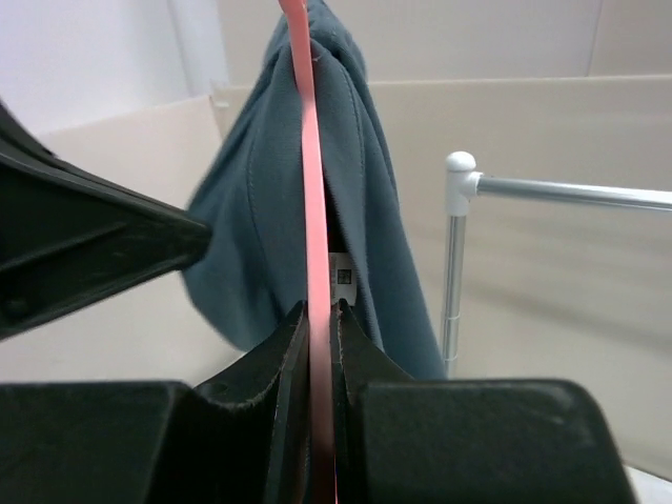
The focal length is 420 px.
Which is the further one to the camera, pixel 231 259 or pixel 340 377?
pixel 231 259

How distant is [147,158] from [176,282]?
0.27m

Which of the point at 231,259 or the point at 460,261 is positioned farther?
the point at 460,261

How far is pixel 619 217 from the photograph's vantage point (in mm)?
526

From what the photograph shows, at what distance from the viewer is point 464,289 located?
69.9 cm

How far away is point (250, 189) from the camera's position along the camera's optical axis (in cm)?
16.6

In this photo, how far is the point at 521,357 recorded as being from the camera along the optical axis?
687 millimetres

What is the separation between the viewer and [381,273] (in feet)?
0.59

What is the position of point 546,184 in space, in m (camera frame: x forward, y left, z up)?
(0.398, -0.203, 0.065)

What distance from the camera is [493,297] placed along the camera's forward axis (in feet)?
2.21

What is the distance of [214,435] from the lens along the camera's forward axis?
0.132 feet

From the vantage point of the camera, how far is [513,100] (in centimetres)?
49.9

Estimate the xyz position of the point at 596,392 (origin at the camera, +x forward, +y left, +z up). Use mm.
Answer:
(635, -405, -219)

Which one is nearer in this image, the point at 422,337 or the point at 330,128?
the point at 330,128

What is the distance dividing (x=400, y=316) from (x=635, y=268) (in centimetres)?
51.0

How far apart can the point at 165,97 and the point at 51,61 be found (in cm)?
18.5

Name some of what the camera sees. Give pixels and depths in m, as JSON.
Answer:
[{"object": "small white label", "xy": [341, 271], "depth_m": 0.159}]

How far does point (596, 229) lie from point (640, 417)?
11.97 inches
